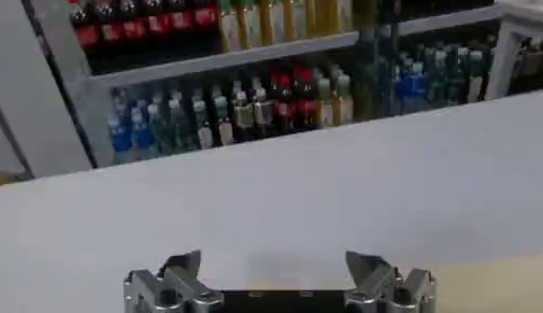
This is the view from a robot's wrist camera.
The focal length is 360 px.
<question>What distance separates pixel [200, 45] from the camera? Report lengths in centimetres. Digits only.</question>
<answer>113.2</answer>
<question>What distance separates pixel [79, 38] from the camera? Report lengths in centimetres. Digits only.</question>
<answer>103.8</answer>
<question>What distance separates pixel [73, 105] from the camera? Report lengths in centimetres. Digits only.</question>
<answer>102.9</answer>
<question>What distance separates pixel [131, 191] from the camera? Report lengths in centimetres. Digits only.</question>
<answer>38.4</answer>
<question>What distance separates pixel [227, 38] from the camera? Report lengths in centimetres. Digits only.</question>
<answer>111.4</answer>
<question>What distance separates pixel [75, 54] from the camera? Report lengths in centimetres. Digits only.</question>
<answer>106.2</answer>
